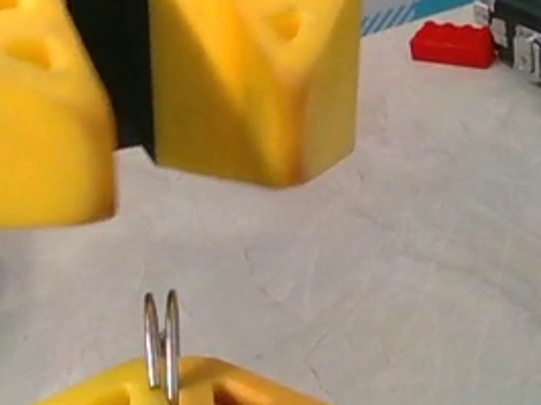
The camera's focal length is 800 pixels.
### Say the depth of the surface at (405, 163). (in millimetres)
Somewhere near 588 mm.

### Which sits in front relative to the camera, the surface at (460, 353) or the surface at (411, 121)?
The surface at (460, 353) sits closer.

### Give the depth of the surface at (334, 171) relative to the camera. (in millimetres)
About 595 mm from the camera.

